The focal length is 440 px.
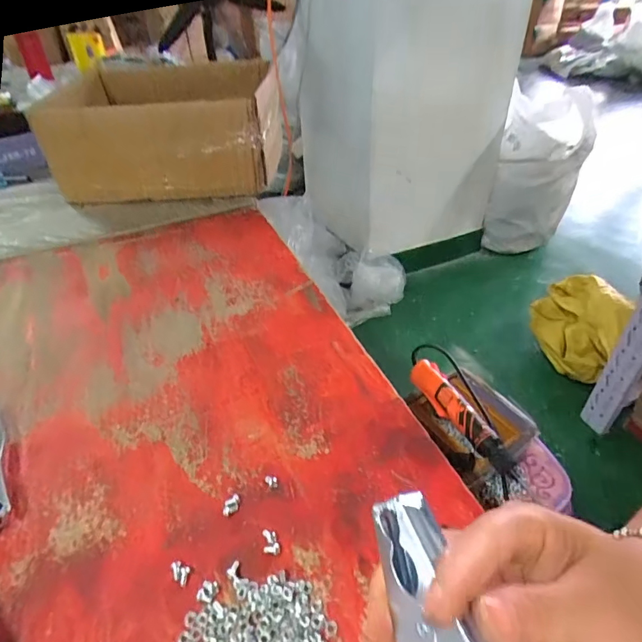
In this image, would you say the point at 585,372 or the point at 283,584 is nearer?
the point at 283,584

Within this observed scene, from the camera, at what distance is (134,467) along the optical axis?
1.277 feet

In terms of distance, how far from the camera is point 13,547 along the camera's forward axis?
13.30 inches

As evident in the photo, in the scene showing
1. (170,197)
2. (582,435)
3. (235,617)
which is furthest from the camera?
(582,435)

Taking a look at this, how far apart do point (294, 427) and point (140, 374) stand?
0.186 m

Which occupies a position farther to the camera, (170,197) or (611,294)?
(611,294)

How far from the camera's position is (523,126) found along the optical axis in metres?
1.717

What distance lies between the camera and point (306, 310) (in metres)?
0.556

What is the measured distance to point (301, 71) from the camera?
1861mm

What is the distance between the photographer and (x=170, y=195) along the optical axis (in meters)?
0.835

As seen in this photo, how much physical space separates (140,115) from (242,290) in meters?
0.404

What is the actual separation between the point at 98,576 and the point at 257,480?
0.428 ft

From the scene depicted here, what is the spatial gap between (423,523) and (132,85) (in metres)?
1.171

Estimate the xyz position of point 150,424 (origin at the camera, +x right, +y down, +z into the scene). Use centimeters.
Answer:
(-16.5, 10.0, 42.5)

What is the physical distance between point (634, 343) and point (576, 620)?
1193 millimetres

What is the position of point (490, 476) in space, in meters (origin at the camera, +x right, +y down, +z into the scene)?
(0.261, 0.240, 0.682)

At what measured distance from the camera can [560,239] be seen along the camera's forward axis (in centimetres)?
217.9

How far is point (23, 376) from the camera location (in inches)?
18.79

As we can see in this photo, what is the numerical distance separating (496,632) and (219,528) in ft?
0.797

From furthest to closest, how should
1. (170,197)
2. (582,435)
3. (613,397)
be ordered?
(582,435), (613,397), (170,197)

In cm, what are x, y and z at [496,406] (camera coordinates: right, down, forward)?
(30.1, 14.6, 75.8)

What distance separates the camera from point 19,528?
1.148ft
